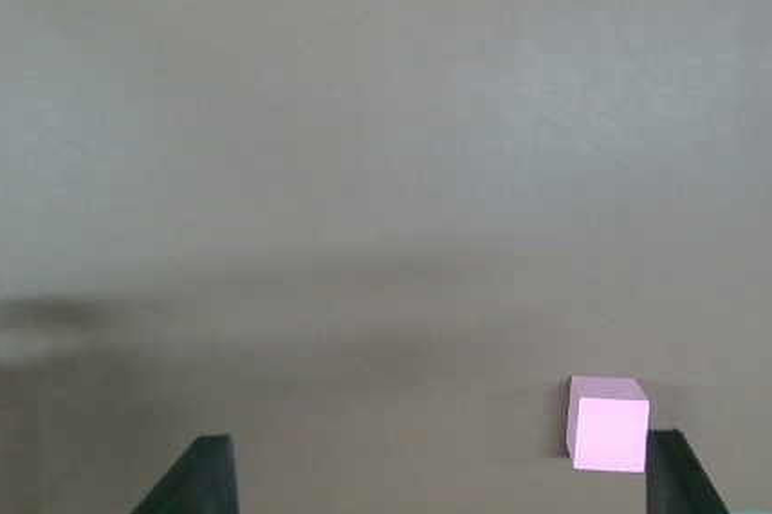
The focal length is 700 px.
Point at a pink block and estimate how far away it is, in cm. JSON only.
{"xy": [606, 426], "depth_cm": 58.4}
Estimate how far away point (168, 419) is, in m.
0.643
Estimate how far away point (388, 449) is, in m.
0.644
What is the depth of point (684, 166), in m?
0.634
